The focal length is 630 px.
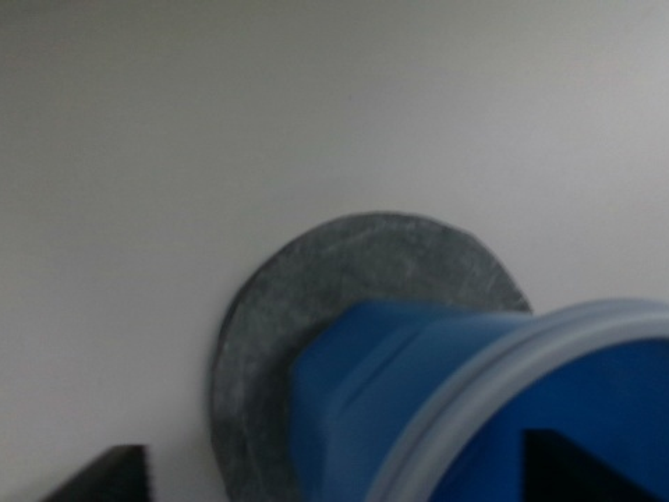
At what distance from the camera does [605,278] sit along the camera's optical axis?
18.4 centimetres

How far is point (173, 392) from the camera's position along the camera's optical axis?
15.5 centimetres

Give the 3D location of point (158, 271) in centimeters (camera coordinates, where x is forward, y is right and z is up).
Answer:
(15.6, -4.3, -0.5)

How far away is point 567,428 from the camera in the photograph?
0.178 metres

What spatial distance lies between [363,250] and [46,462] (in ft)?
0.300

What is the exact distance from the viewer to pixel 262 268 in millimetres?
159

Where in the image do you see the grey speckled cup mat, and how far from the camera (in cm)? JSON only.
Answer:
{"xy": [322, 292], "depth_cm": 16.2}

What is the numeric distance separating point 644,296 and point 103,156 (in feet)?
0.510

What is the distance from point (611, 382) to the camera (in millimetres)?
182

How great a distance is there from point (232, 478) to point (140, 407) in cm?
2.8

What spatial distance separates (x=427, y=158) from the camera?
171mm

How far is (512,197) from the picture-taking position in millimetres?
177

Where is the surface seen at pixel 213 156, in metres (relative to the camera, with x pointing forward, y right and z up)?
(0.160, -0.030, 0.024)

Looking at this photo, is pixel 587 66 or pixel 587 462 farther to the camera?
pixel 587 66

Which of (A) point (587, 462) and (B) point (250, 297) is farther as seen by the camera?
(B) point (250, 297)

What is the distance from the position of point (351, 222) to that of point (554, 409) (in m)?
0.079

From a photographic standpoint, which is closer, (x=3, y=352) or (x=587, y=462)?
(x=587, y=462)

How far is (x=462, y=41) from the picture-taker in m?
0.175
